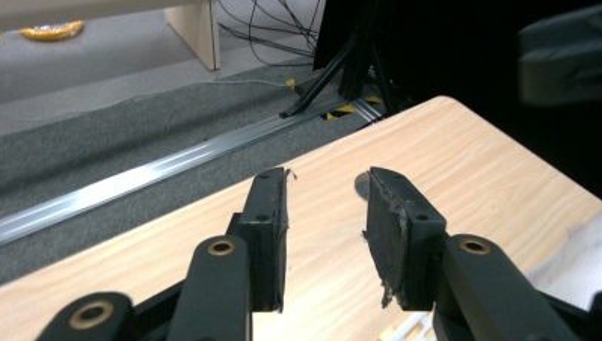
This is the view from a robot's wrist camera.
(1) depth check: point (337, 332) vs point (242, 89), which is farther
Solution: point (242, 89)
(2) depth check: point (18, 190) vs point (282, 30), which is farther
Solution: point (282, 30)
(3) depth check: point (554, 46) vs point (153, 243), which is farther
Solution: point (153, 243)
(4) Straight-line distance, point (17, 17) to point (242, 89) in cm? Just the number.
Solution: 78.6
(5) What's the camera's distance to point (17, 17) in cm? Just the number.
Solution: 102.5
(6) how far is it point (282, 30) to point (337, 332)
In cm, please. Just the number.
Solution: 188.4
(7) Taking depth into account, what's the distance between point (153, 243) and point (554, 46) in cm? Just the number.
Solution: 33.2
